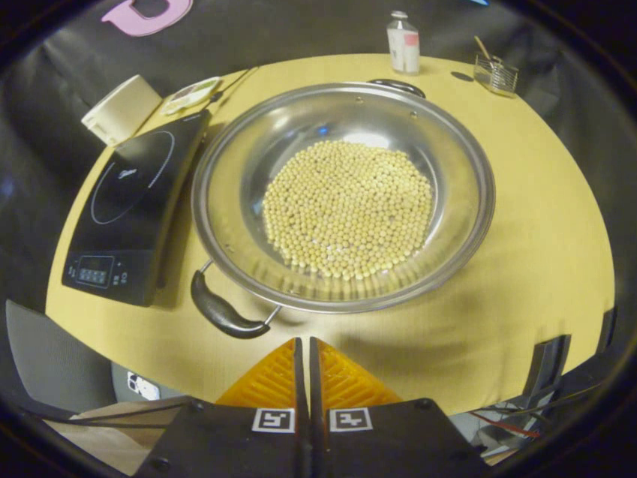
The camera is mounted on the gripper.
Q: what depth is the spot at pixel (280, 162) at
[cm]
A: Approx. 27.7 cm
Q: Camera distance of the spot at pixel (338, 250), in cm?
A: Approx. 23.1 cm
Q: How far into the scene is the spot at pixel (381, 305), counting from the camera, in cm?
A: Approx. 14.9 cm
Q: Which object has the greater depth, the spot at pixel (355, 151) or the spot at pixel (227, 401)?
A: The spot at pixel (355, 151)
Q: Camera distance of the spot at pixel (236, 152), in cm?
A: Approx. 25.3 cm
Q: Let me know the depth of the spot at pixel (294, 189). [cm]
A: Approx. 26.2 cm
